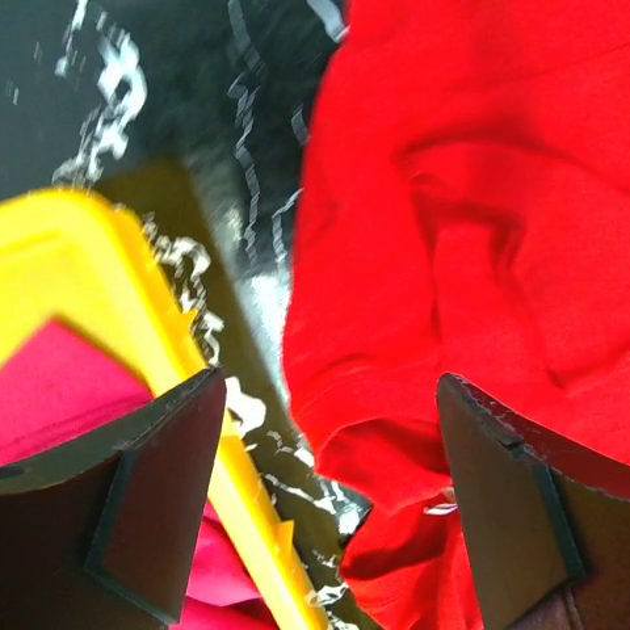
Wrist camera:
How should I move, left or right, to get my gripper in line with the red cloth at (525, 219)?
Right.
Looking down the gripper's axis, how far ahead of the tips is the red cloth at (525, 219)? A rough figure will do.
0.09 metres.
